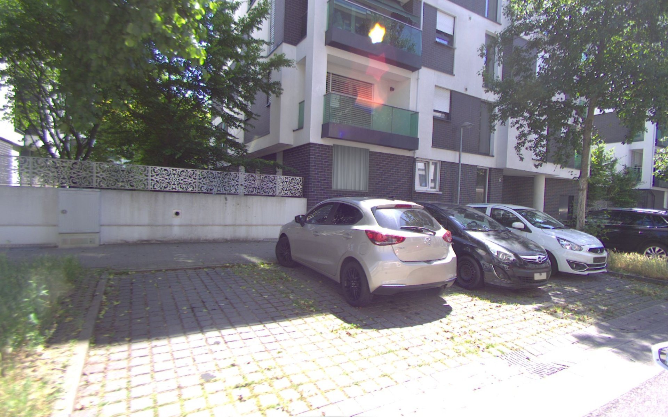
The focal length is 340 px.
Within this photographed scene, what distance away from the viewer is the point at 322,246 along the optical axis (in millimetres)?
5493

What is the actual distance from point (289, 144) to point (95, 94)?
7.73m

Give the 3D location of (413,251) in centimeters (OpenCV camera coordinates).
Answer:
(103, 53, 461)

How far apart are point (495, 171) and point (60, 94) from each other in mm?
15844

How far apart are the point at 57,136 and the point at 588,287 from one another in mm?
14649

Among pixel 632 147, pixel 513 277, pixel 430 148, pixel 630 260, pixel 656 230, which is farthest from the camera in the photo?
pixel 632 147

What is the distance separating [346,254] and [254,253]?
3324mm

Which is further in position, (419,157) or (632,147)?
(632,147)

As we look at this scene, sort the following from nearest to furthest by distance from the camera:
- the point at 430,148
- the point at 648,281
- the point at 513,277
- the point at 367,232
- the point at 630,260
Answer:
1. the point at 367,232
2. the point at 513,277
3. the point at 648,281
4. the point at 630,260
5. the point at 430,148

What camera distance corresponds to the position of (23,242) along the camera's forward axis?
760cm

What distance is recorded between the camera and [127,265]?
6002mm

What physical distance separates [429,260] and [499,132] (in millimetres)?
13074

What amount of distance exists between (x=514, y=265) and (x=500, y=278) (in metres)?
0.33

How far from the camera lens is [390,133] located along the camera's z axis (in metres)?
11.9

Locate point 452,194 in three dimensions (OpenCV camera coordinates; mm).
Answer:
(4913, -672, 14518)

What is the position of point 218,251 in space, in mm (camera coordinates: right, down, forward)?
(-2605, 867, 7574)

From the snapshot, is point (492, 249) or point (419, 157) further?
point (419, 157)

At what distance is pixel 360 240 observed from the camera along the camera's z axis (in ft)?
15.0

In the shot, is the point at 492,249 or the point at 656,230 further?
the point at 656,230

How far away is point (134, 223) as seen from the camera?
28.6ft

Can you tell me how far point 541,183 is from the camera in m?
18.1

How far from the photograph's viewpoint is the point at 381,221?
184 inches

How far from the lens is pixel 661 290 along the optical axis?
6.43 metres
